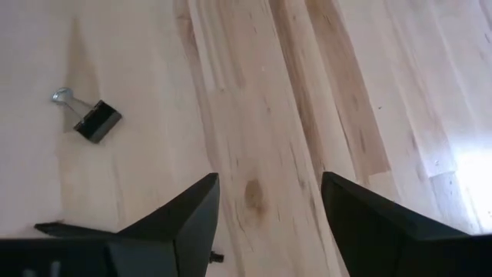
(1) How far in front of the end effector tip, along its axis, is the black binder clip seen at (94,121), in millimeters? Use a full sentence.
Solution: Ignoring sideways offset, the black binder clip seen at (94,121) is ahead of the fingertips along the tool axis by 99 millimeters.
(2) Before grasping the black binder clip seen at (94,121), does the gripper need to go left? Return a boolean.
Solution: True
